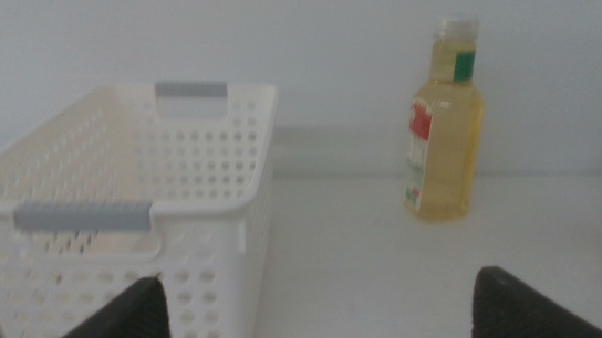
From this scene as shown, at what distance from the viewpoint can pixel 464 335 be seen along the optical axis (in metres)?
0.392

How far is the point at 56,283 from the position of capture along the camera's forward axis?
0.307m

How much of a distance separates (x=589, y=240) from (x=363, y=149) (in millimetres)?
270

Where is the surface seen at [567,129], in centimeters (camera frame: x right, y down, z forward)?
(33.7, -5.0, 63.8)

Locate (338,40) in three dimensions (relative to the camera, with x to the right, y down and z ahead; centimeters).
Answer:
(4.2, -14.7, 57.6)

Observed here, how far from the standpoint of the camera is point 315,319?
41.0cm

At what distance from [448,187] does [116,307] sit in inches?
18.41

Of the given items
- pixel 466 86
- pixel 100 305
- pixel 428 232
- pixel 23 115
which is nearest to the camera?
pixel 100 305

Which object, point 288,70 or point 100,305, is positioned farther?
point 288,70

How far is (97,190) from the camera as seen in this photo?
48.5 cm

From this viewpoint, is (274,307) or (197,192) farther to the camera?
(197,192)

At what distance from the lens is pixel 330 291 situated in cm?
44.5

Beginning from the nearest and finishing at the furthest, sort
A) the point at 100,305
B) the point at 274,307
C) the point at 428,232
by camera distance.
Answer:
the point at 100,305
the point at 274,307
the point at 428,232

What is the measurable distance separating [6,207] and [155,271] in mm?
87

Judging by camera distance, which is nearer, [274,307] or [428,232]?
[274,307]

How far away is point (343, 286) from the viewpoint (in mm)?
450

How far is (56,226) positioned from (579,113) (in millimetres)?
605

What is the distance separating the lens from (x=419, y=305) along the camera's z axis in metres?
0.425

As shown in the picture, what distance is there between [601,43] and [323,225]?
39.2 centimetres

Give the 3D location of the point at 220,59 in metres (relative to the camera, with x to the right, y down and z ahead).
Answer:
(-0.092, -0.126, 0.580)

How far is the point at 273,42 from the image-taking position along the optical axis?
1.883 ft

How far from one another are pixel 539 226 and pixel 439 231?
0.115 meters

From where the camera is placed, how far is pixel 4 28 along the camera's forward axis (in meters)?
0.559
